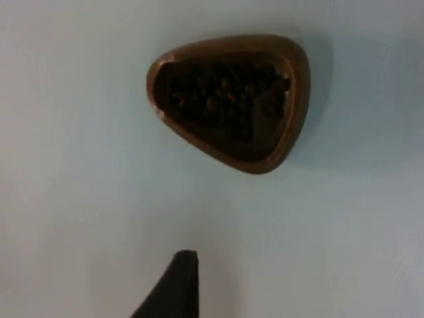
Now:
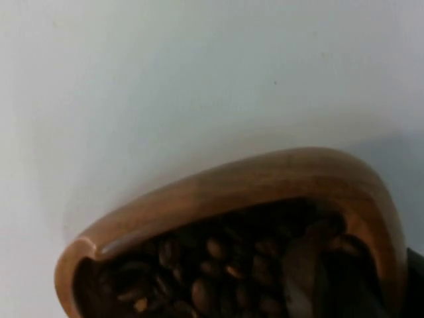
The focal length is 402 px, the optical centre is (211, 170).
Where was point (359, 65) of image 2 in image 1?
out of view
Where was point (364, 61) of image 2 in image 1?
out of view
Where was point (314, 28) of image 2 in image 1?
out of view
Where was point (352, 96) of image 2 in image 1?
[325, 13]
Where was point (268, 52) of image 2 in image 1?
out of view
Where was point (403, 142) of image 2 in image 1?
[348, 38]
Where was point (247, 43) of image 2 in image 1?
out of view
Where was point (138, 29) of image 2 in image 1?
out of view
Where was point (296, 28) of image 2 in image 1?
out of view
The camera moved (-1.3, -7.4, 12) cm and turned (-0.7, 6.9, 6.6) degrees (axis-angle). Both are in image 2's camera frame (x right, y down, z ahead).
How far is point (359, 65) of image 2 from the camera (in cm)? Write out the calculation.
Same point in image 1: out of view, so can't triangulate
Depth ~ 10.7 cm
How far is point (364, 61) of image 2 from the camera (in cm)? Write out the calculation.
Same point in image 1: out of view, so can't triangulate
Depth ~ 10.7 cm
